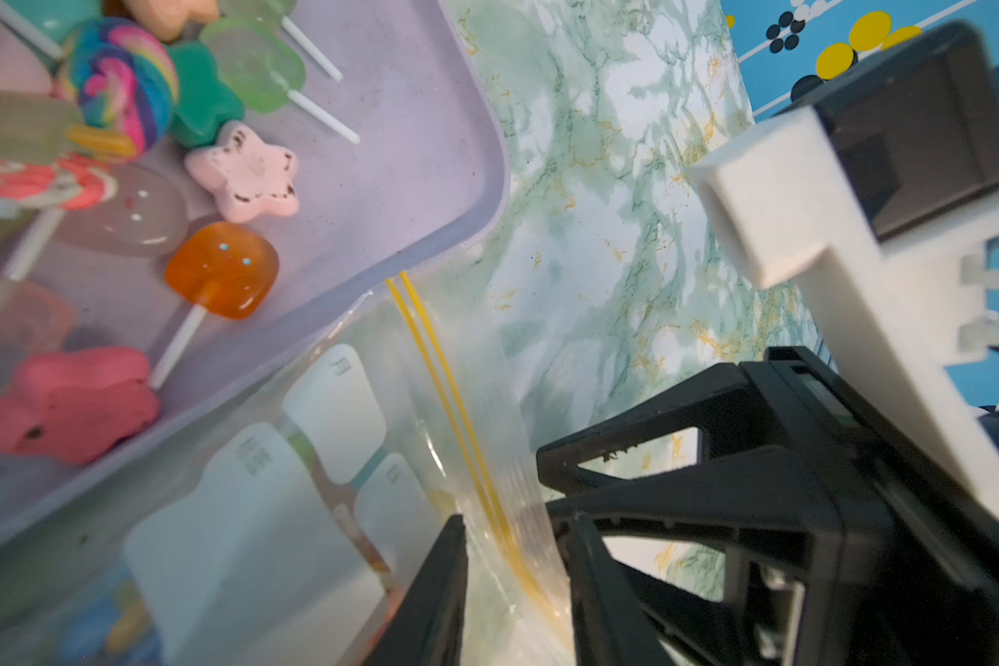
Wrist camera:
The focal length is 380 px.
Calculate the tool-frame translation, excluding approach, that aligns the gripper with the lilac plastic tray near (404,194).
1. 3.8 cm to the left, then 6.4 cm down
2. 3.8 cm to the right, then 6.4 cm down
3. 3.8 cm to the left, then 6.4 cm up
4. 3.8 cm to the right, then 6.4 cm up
3.
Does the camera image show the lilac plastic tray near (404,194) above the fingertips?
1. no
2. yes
2.
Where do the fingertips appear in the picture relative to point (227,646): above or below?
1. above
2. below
1.
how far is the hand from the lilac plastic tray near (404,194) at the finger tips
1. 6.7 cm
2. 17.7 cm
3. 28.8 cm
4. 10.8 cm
4.
